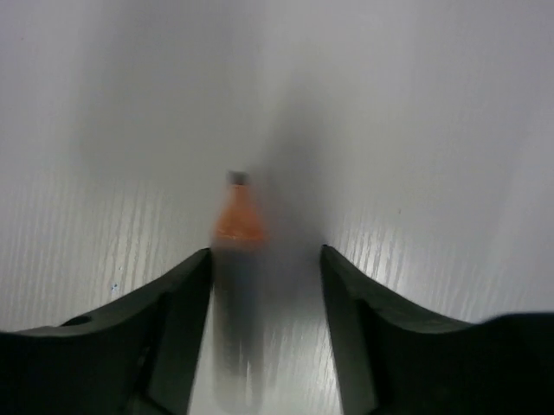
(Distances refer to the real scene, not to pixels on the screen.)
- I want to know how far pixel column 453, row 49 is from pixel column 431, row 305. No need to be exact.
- ~0.11 m
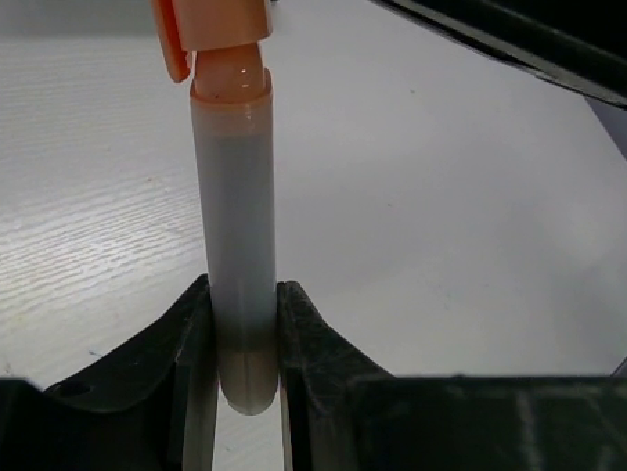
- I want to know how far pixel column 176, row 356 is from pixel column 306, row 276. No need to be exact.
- ~0.23 m
